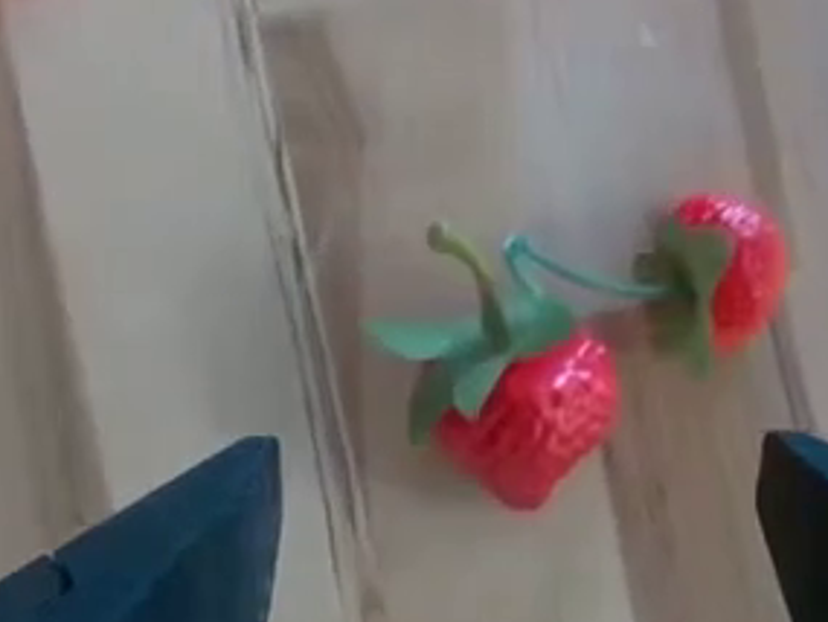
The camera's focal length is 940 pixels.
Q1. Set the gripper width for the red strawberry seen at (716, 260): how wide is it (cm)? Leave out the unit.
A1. 2.2

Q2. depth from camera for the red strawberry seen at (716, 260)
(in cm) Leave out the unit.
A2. 15.0

